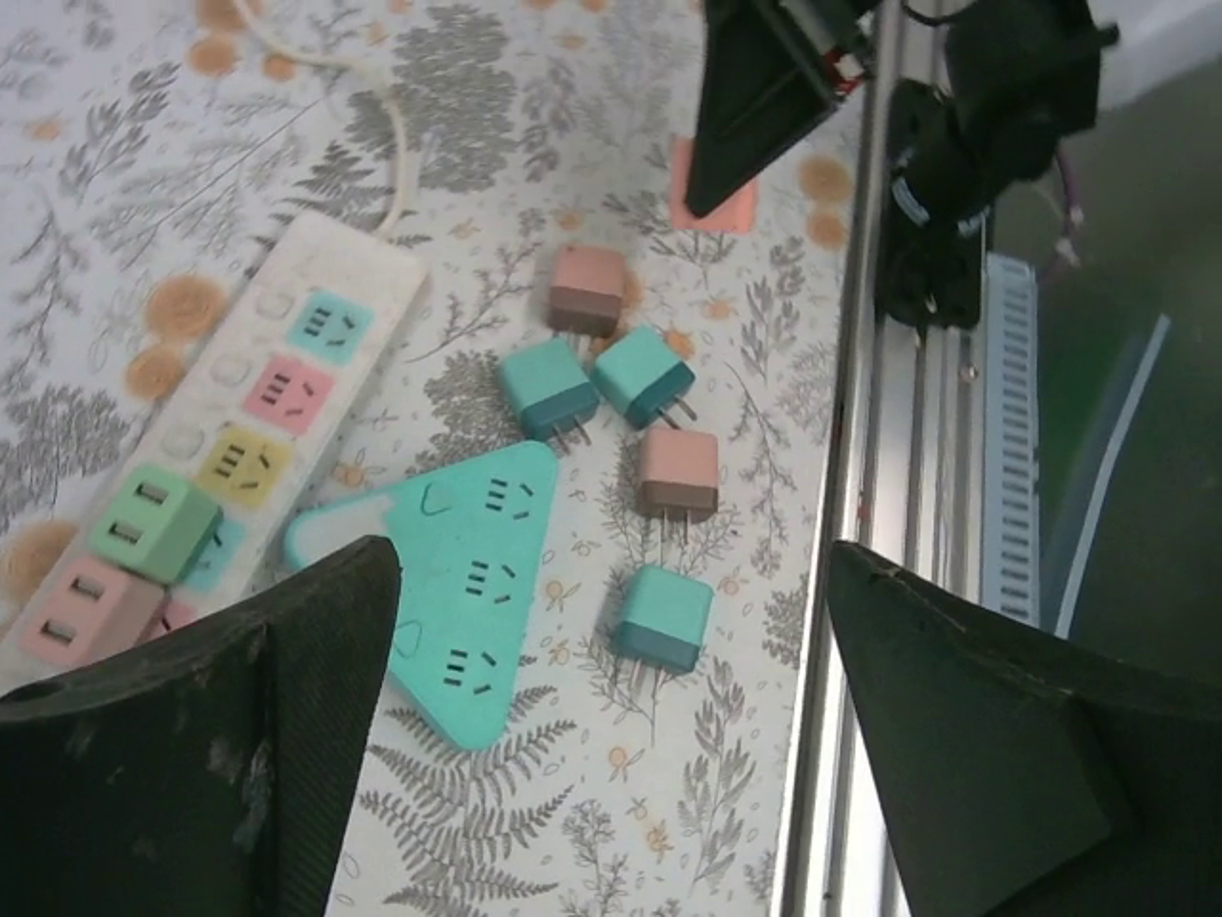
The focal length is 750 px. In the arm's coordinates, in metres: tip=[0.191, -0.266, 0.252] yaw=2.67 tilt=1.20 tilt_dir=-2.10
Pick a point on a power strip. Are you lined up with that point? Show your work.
Power strip: pixel (239, 440)
Spot straight below the gripper: (540, 652)
Error right in the image ≈ -0.150 m
Error up in the image ≈ 0.094 m
Image right, in the arm's axes = (cos(yaw), sin(yaw)) = (cos(2.67), sin(2.67)) = (-0.891, 0.454)
Image up, in the arm's axes = (-sin(yaw), cos(yaw)) = (-0.454, -0.891)
Move = error right · image right + error up · image up = -0.150 · (-0.891, 0.454) + 0.094 · (-0.454, -0.891) = (0.091, -0.152) m
Goal = tip + move = (0.191, -0.266) + (0.091, -0.152) = (0.282, -0.418) m
Length of the move = √(0.091² + (-0.152)²) = 0.177 m
Lined up (within 0.02 m)? 0.177 ≥ 0.02, so no
